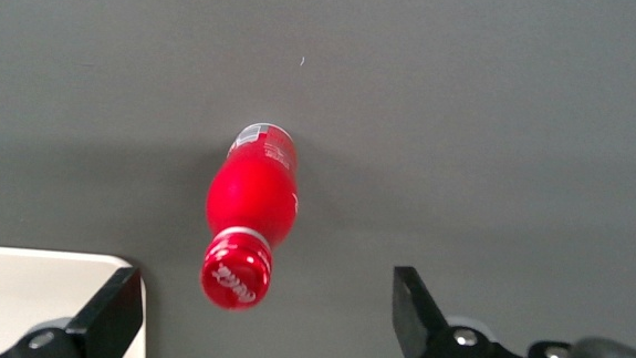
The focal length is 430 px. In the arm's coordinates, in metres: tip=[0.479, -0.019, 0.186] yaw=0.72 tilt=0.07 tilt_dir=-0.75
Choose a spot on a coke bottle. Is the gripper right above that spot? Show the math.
Coke bottle: at (246, 216)
Going straight down, the gripper lands at: (266, 242)
Gap right in the image ≈ -0.010 m
Gap up in the image ≈ 0.004 m
Image right, in the arm's axes = (cos(yaw), sin(yaw)) = (cos(0.72), sin(0.72)) = (0.752, 0.659)
Image up, in the arm's axes = (-sin(yaw), cos(yaw)) = (-0.659, 0.752)
Move = gap right × image right + gap up × image up = -0.010 × (0.752, 0.659) + 0.004 × (-0.659, 0.752) = (-0.010, -0.004) m
Target = tip + move = (0.479, -0.019) + (-0.010, -0.004) = (0.469, -0.023) m
Length of the move = √((-0.010)² + (-0.004)²) = 0.011 m
Lined up (within 0.02 m)? 0.011 < 0.02, so yes
